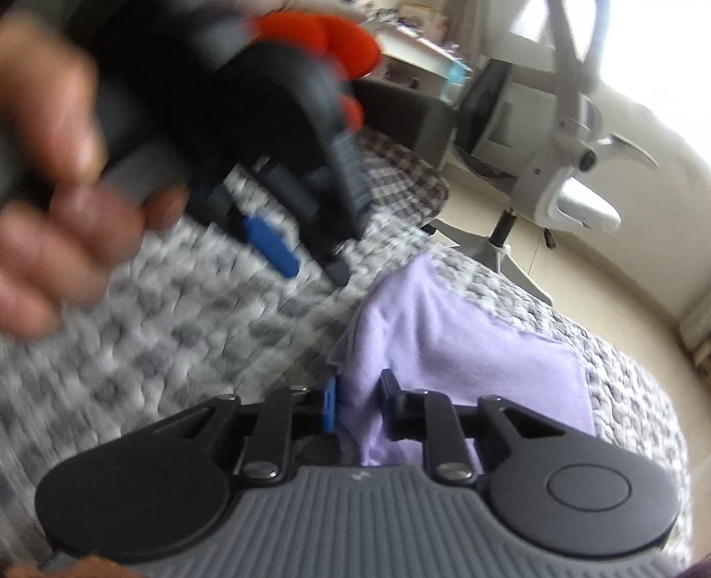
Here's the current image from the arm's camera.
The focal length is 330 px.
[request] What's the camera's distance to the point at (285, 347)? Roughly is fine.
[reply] 193 mm
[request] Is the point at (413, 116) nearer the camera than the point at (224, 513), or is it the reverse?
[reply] The point at (224, 513)
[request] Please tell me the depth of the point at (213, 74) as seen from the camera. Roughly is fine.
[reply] 71 mm
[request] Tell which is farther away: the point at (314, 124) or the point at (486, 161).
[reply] The point at (486, 161)
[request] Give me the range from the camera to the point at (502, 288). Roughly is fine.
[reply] 320 mm
